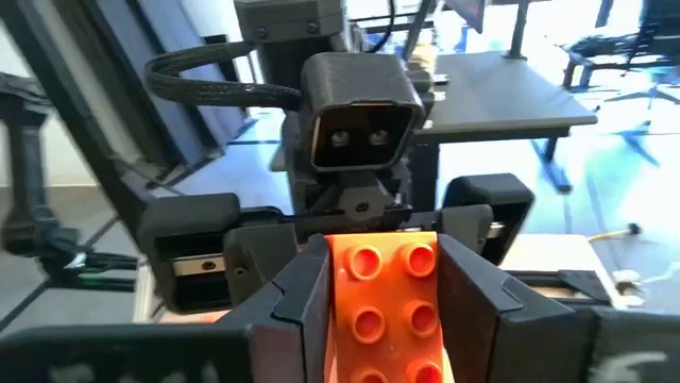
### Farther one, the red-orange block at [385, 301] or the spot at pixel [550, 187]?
It's the spot at pixel [550, 187].

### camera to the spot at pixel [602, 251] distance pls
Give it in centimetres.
The spot at pixel [602, 251] sits about 171.9 centimetres away.

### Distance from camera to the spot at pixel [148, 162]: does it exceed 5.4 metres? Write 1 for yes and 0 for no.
0

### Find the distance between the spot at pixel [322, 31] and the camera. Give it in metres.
About 0.188 metres.

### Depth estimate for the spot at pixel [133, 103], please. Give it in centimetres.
Depth: 249.1 centimetres.

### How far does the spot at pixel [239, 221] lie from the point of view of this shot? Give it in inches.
The spot at pixel [239, 221] sits about 6.4 inches away.

